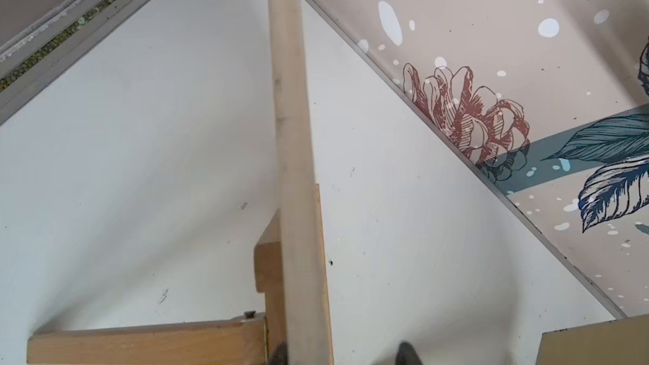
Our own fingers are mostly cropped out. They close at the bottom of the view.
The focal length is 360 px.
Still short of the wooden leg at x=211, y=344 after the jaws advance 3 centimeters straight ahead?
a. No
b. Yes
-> b
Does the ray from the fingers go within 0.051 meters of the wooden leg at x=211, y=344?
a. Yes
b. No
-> b
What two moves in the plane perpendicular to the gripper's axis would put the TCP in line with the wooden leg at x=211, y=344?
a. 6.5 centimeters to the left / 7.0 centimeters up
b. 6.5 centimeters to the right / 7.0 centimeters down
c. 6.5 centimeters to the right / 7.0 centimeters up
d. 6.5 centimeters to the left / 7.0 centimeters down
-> d
